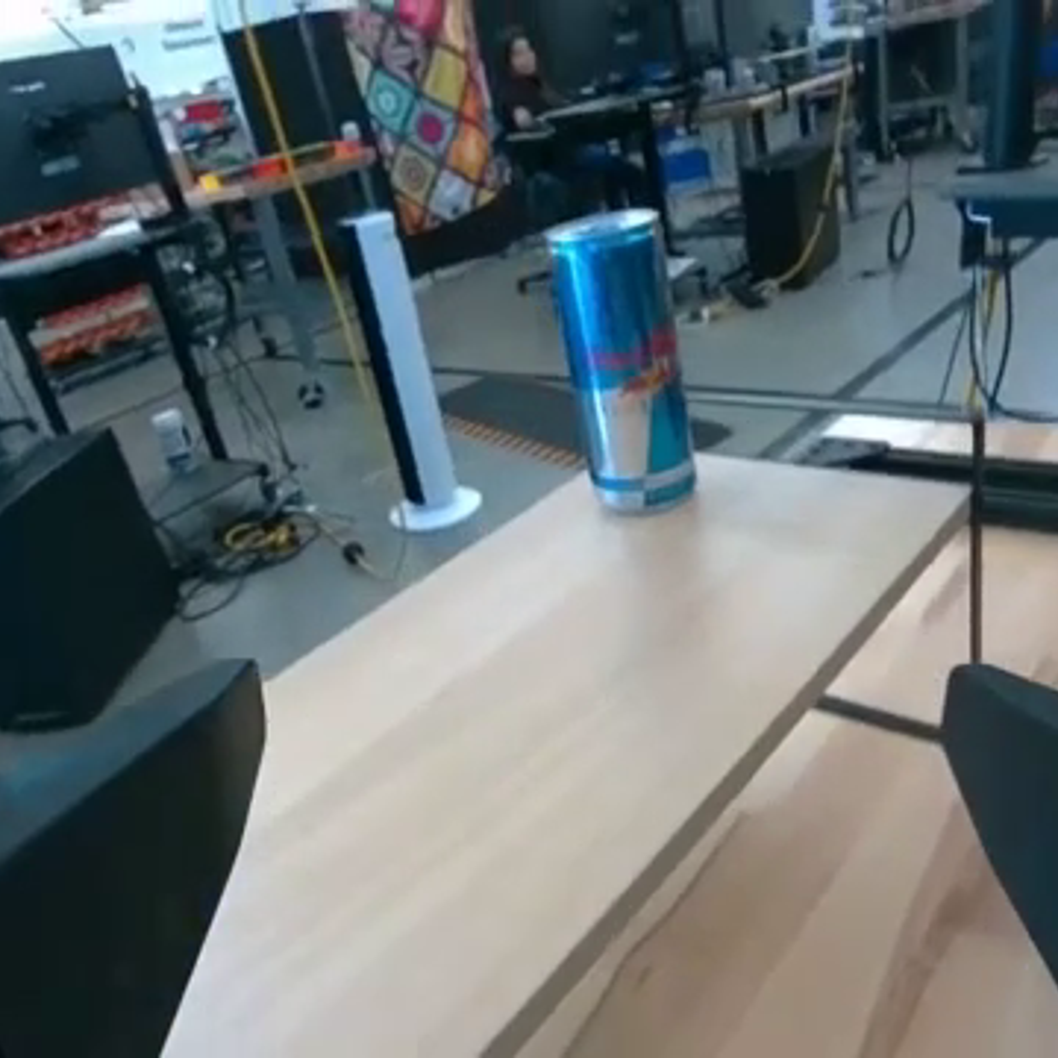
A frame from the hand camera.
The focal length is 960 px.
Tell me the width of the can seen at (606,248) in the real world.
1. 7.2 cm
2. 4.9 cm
2.
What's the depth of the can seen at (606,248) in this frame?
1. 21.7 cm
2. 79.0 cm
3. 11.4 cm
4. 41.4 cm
4.
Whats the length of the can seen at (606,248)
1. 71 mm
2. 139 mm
2.
